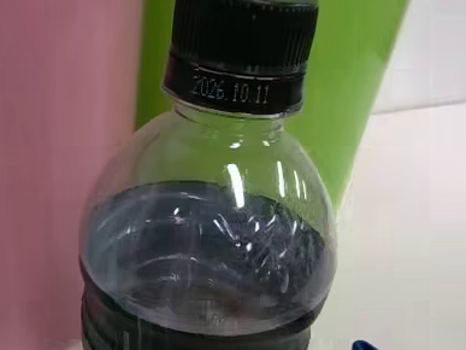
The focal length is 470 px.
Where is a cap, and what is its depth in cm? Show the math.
Location: (233, 47)
Endpoints: (172, 37), (307, 57)
Apparent size = √((307 − 172)² + (57 − 37)²) = 136 px
Actual size ≈ 2.9 cm
Depth = focal length × actual size ÷ apparent size = 470 × 2.9 ÷ 136 = 10.0 cm
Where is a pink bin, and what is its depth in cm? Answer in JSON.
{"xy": [16, 4], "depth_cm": 14.6}
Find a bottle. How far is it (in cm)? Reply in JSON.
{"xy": [204, 269], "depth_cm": 10.5}
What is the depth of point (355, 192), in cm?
41.7
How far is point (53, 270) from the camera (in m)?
0.215
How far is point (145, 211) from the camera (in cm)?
11.0
